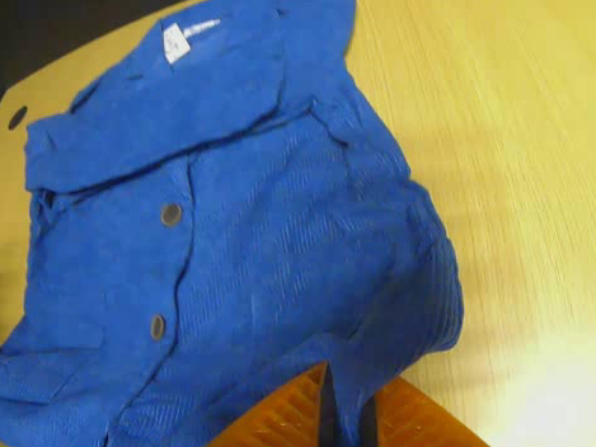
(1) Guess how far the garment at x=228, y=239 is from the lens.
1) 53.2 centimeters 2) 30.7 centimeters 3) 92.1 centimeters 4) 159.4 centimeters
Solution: 2)
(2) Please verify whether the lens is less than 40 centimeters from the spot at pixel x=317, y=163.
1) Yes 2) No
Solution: 1)
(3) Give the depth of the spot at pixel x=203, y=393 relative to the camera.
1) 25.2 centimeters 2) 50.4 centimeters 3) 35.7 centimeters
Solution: 1)
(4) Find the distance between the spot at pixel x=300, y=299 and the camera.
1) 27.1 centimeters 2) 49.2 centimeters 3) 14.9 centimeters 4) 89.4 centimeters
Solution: 1)
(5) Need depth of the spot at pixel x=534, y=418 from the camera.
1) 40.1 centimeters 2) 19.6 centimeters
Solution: 2)
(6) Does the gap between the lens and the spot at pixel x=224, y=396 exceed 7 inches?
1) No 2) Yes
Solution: 2)
